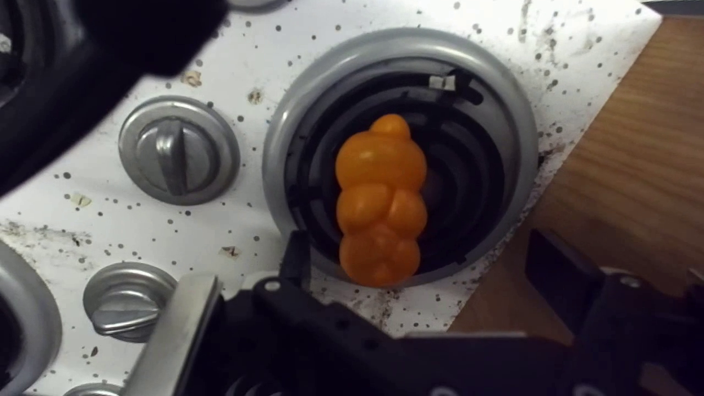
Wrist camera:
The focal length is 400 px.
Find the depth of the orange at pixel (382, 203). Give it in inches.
6.6 in
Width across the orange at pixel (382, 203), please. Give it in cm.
3.7 cm
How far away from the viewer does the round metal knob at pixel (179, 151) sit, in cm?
18.2 cm
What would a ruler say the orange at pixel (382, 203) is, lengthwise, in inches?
3.0 in
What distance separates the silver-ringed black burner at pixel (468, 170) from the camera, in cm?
19.3 cm
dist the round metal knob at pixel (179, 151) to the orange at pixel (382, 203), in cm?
9.4 cm
